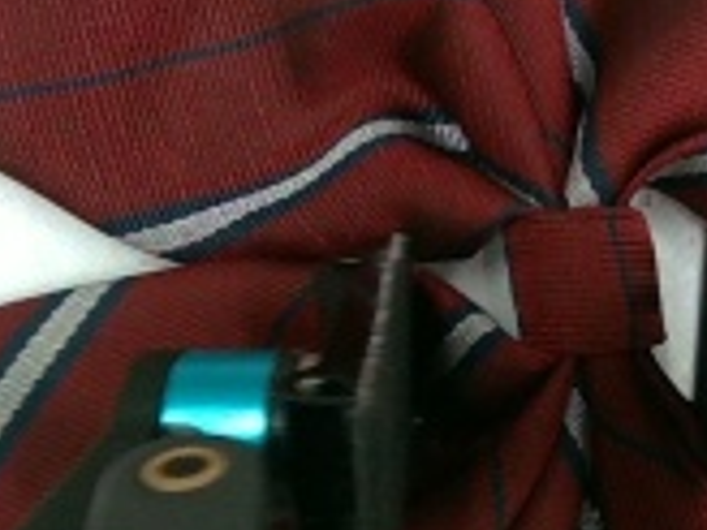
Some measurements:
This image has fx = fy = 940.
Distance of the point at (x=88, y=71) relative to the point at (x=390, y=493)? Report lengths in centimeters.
6.3 centimeters.
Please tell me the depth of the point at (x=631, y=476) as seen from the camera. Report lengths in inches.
3.4 inches.
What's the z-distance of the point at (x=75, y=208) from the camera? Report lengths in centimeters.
11.3 centimeters.
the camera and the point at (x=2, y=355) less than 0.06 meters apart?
No.
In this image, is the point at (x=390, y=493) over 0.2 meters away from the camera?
No.
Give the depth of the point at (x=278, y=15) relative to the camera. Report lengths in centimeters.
11.2 centimeters.
